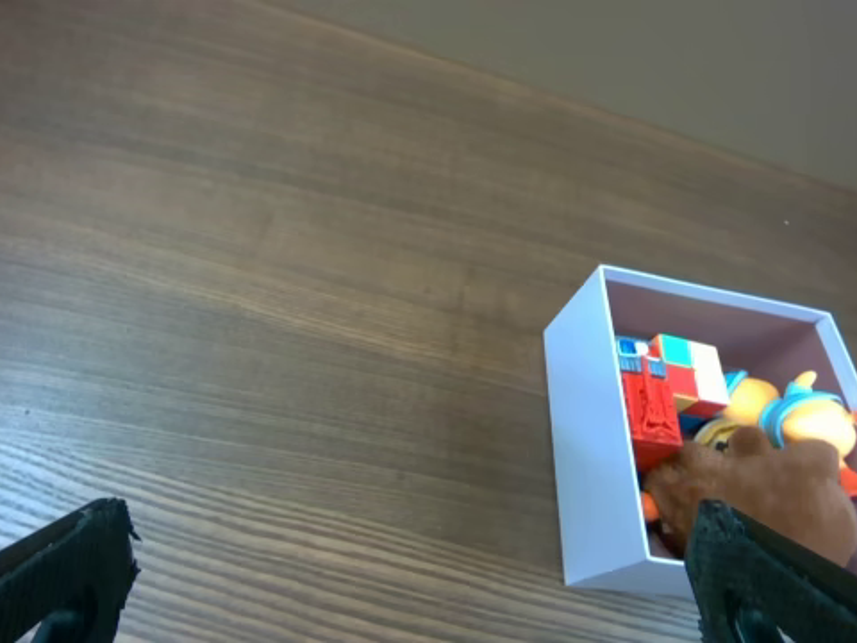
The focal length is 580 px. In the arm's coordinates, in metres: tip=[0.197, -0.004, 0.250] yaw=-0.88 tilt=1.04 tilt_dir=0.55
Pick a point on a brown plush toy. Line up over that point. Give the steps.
Brown plush toy: at (775, 483)
Spot straight below the gripper: (294, 642)
Offset right in the picture ≈ 0.268 m
Offset up in the picture ≈ 0.084 m
Picture right, in the arm's axes = (cos(yaw), sin(yaw)) = (cos(-0.88), sin(-0.88)) = (0.637, -0.771)
Picture up, in the arm's axes = (-sin(yaw), cos(yaw)) = (0.771, 0.637)
Move = offset right * picture right + offset up * picture up = 0.268 * (0.637, -0.771) + 0.084 * (0.771, 0.637) = (0.235, -0.153) m
New position = tip + move = (0.197, -0.004) + (0.235, -0.153) = (0.432, -0.157) m
Distance to move = sqrt(0.235^2 + (-0.153)^2) = 0.280 m
Lined up before moving (within 0.02 m)? 0.280 >= 0.02, so no
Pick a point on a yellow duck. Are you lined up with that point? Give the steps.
Yellow duck: at (798, 417)
Spot straight below the gripper: (294, 642)
Offset right in the picture ≈ 0.310 m
Offset up in the picture ≈ 0.133 m
Picture right, in the arm's axes = (cos(yaw), sin(yaw)) = (cos(-0.88), sin(-0.88)) = (0.637, -0.771)
Picture up, in the arm's axes = (-sin(yaw), cos(yaw)) = (0.771, 0.637)
Move = offset right * picture right + offset up * picture up = 0.310 * (0.637, -0.771) + 0.133 * (0.771, 0.637) = (0.300, -0.154) m
New position = tip + move = (0.197, -0.004) + (0.300, -0.154) = (0.497, -0.158) m
Distance to move = sqrt(0.300^2 + (-0.154)^2) = 0.337 m
Lined up (within 0.02 m)? 0.337 >= 0.02, so no
